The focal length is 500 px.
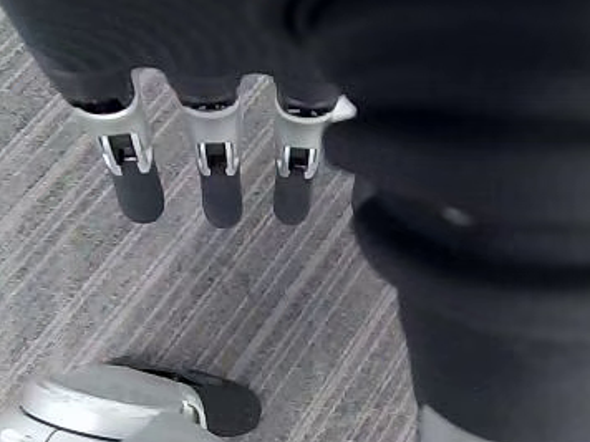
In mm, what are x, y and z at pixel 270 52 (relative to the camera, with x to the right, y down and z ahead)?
(-4, -28, 86)

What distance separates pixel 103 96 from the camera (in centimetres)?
13.1

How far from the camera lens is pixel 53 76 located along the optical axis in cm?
11.5

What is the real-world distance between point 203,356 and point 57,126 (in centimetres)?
30.0

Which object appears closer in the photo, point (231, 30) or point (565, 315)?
point (565, 315)

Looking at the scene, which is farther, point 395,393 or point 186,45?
point 395,393

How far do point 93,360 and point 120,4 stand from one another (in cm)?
51.9

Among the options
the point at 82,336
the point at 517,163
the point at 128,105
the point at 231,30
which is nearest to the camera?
the point at 517,163

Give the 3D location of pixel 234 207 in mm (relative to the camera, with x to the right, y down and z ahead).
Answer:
(-29, -6, 244)

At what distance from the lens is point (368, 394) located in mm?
620

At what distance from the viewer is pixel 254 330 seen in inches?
23.25

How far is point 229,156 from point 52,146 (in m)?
0.436

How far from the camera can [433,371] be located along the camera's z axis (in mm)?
70

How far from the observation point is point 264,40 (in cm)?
8.5

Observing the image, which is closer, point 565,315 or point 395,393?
point 565,315

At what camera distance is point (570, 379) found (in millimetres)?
62

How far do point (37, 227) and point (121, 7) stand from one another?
524 millimetres

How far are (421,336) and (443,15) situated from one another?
4.1 centimetres

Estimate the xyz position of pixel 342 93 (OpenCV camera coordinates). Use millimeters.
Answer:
(7, -19, 78)

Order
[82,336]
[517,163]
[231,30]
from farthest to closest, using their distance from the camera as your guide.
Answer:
[82,336] → [231,30] → [517,163]

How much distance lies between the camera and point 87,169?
1.889 feet

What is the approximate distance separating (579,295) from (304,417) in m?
0.577

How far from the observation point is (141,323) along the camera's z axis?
1.820 ft
